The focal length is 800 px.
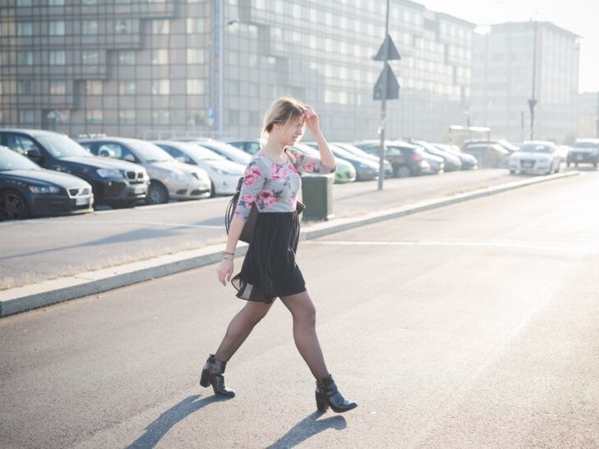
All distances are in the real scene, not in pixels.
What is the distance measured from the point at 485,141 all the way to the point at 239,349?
48777 millimetres

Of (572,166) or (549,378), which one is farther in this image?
(572,166)

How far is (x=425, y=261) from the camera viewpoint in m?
9.80

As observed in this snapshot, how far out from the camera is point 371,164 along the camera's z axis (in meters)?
28.5

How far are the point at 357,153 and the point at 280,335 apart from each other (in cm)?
2437

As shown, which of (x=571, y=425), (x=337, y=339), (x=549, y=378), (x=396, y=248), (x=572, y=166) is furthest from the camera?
(x=572, y=166)

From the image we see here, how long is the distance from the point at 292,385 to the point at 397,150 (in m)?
28.2

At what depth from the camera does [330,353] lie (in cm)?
561

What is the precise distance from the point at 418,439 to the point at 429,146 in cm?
3732

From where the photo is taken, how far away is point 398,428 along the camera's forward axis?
413cm

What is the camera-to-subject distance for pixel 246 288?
4.55 m

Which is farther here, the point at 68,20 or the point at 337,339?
the point at 68,20

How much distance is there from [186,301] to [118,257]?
2017mm

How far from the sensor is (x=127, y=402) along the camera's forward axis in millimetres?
4618

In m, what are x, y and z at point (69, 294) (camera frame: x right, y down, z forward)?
(-2.18, 0.66, 7.62)

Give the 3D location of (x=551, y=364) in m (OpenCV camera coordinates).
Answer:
(1.68, 0.94, 5.31)

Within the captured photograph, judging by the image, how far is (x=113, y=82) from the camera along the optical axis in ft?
240

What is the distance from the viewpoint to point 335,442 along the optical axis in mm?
3976

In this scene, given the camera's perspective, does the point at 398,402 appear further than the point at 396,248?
No

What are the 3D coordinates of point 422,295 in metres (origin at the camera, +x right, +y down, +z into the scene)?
(1.19, 0.68, 7.67)

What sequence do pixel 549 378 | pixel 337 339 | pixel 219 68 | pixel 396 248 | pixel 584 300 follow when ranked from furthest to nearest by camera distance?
pixel 219 68 → pixel 396 248 → pixel 584 300 → pixel 337 339 → pixel 549 378

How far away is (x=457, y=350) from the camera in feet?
18.6

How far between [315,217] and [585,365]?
8.68m
